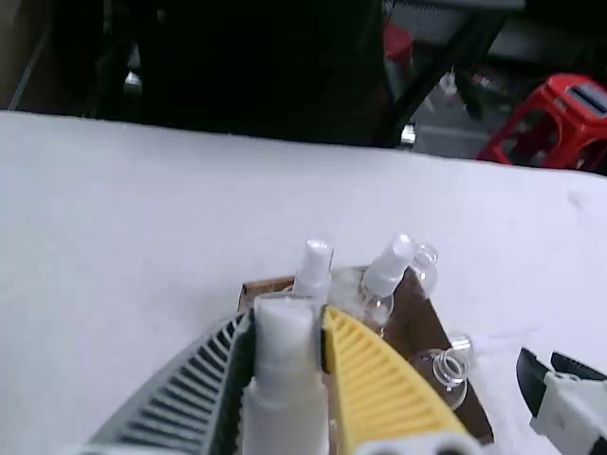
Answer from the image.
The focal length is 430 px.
So how far away from us is point (x=178, y=322) in this picture? Tell me briefly.
From the lens, point (x=178, y=322) is about 0.354 metres away.
is point (x=548, y=177) further away than 0.3 metres from cam
yes
How distant is point (x=178, y=322) from point (x=82, y=245)? Tell me briefly.
The distance from point (x=82, y=245) to point (x=178, y=322) is 0.113 metres.
Say which is nearer to the lens: point (x=257, y=209) or point (x=43, y=52). Tell me briefly.
Between point (x=257, y=209) and point (x=43, y=52), the one more in the foreground is point (x=257, y=209).
distance from camera to point (x=506, y=132)? Tell me briefly.
In this image, the depth of point (x=506, y=132) is roughly 1.677 metres.
